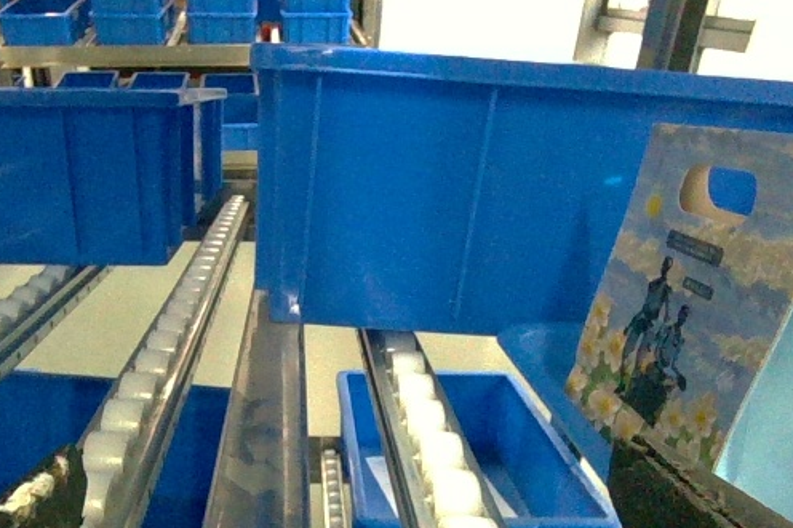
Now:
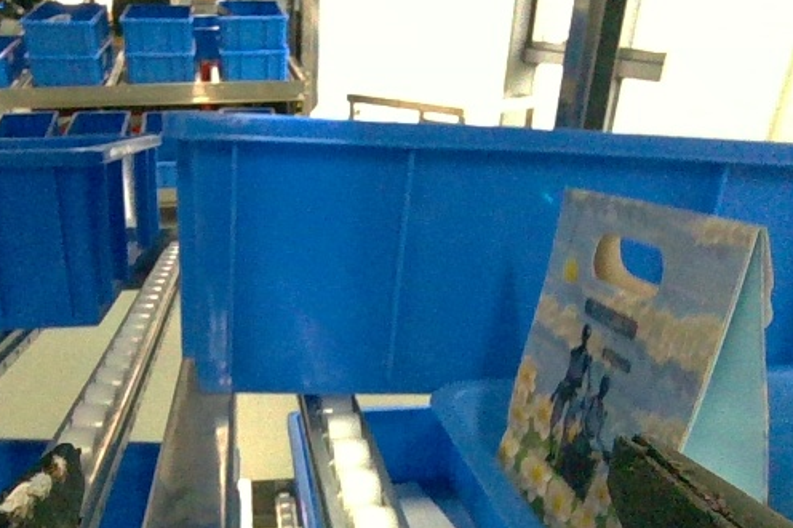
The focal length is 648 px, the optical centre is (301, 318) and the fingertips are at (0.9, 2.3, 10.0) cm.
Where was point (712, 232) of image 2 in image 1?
out of view
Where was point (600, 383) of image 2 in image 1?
[678, 312]
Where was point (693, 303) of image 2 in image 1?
[786, 225]
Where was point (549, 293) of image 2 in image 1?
[629, 229]
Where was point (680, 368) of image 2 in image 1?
[768, 289]
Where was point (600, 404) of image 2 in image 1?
[677, 332]
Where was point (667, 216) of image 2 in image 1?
[765, 140]
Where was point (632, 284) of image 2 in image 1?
[720, 213]
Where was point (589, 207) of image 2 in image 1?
[678, 139]
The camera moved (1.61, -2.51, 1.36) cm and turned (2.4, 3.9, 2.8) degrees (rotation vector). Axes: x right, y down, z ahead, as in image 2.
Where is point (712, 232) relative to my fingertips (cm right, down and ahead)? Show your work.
In image 1: out of view, so can't triangulate
Depth by eye ≈ 21.0 cm
Right of the camera = (x - centre x) × depth / focal length = (712 - 301) × 21.0 / 648 = 13.3 cm
Down from the camera = (y - centre y) × depth / focal length = (232 - 318) × 21.0 / 648 = -2.8 cm
From the fingertips = (right, down, depth) - fingertips = (13.3, -2.8, 21.0) - (0.9, 2.3, 10.0) = (12.4, -5.1, 11.0) cm
If I closed now, would that point be between the fingertips? no
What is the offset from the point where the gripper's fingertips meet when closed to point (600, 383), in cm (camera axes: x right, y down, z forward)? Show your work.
In image 1: (678, 312)
Lens distortion: small
Without the rotation = (678, 312) rotated by (-2.4, -3.9, -2.8) degrees = (621, 322)
Shift in y = 322 - 383 = -61 px
Pixels from centre = 322 - 318 = 4 px
Depth = (focal length × move down - pixels from centre × move ahead) / shift = (648 × (-2.51) - 4 × 1.36) / (-61) = (-1626.48 - 5.44) / (-61) = -1631.92 / (-61) = 26.8 cm
Right of the camera = (x - centre x) × depth / focal length = (600 - 301) × 26.8 / 648 = 12.4 cm
Down from the camera = (y - centre y) × depth / focal length = (383 - 318) × 26.8 / 648 = 2.7 cm
From the fingertips = (right, down, depth) - fingertips = (12.4, 2.7, 26.8) - (0.9, 2.3, 10.0) = (11.5, 0.4, 16.8) cm
If I closed now, would that point be between the fingertips? no
